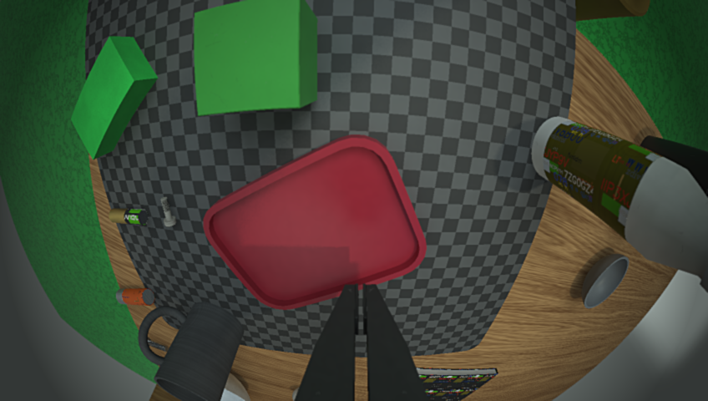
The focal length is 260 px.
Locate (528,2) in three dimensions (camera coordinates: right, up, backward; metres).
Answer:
(0.117, 0.133, -0.110)

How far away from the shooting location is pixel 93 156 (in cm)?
13.3

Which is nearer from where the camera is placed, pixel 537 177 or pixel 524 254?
pixel 537 177

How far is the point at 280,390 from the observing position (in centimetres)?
32.7

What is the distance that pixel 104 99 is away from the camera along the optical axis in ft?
0.38

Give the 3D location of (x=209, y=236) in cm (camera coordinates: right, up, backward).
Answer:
(-11.2, -2.8, -18.0)

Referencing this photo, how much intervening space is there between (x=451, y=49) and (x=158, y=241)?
0.29 m

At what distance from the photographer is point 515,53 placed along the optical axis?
12.8 centimetres

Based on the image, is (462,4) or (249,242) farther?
(249,242)

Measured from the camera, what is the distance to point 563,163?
123 mm

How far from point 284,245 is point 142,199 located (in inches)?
5.56

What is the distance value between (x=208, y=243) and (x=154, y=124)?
4.26 inches

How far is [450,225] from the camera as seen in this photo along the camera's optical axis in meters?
0.18

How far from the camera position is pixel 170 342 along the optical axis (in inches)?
11.29

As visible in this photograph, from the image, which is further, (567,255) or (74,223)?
(74,223)

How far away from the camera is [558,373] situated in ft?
1.18

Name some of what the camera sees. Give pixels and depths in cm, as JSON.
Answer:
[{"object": "mug", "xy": [195, 351], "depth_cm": 17.7}, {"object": "tray", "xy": [319, 225], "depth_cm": 18.2}, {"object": "cube", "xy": [255, 56], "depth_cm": 9.1}, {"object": "bottle", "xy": [624, 191], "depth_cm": 7.5}, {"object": "block", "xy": [112, 94], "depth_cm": 11.4}, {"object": "battery", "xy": [128, 215], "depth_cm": 17.1}]

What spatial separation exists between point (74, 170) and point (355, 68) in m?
2.10
